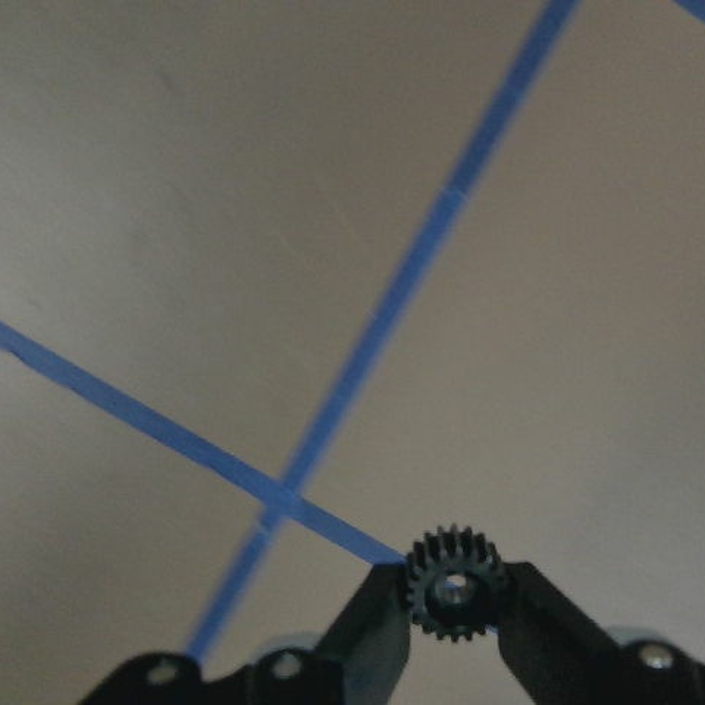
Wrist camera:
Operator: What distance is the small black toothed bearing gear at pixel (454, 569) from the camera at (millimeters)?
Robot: 140 mm
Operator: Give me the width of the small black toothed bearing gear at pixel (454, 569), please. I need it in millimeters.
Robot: 20 mm
